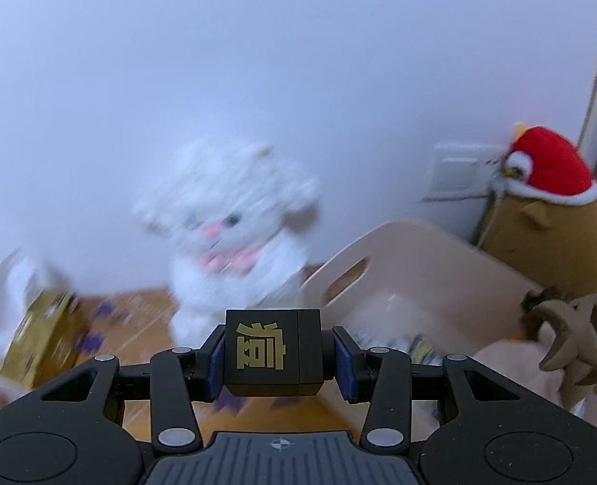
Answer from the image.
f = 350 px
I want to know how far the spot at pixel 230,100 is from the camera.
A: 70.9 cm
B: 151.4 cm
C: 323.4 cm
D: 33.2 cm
D
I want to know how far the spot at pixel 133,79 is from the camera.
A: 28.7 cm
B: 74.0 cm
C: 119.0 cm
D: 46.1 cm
A
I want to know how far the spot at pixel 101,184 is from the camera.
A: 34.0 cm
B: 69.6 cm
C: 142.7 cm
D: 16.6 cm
A
